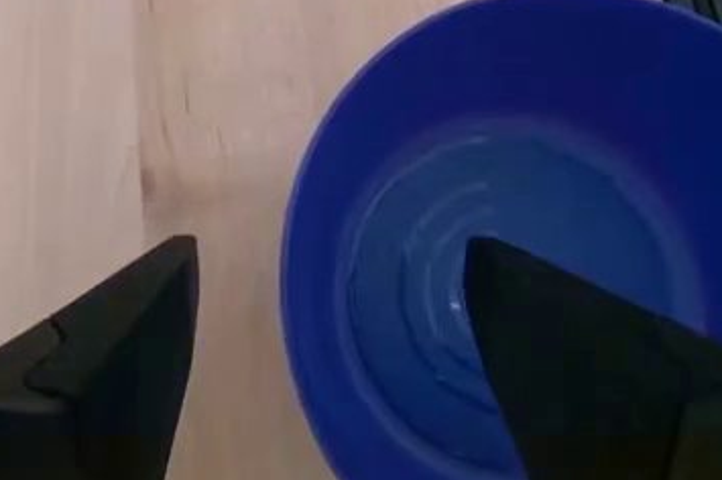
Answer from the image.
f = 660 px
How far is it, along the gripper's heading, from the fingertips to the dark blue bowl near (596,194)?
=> 0.051 metres
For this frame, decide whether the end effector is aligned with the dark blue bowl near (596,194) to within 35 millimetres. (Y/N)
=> N
